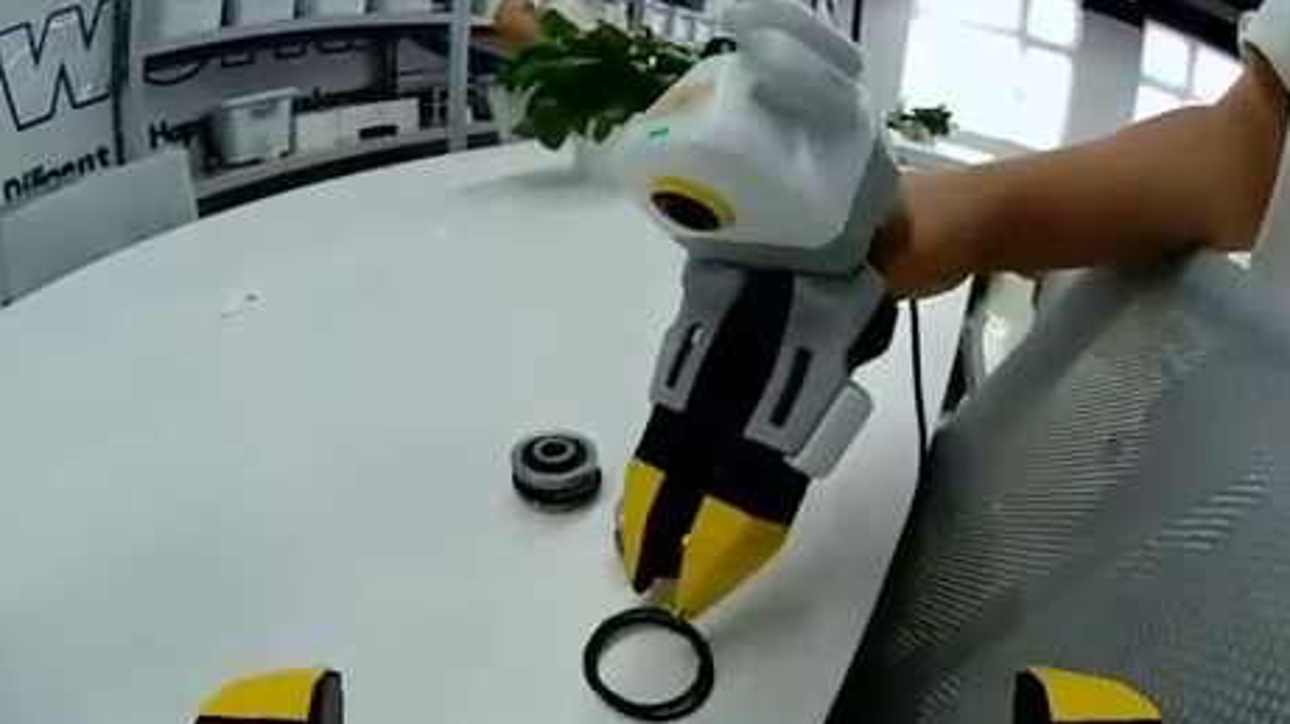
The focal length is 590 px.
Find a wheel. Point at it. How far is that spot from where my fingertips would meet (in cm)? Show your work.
Where the fingertips would meet: pixel (717, 688), depth: about 11.6 cm
Wheel: pixel (561, 468), depth: about 26.6 cm
Forward = object depth - fingertip depth = 26.6 - 11.6 = 15.0 cm
Right of the fingertips: about -6.8 cm
Down from the fingertips: about -3.2 cm
Total distance = sqrt(forward^2 + right^2 + down^2) = sqrt(15.0^2 + (-6.8)^2 + (-3.2)^2) = 16.8 cm
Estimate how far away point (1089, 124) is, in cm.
417.6
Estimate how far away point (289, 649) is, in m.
0.17
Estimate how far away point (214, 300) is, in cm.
44.6
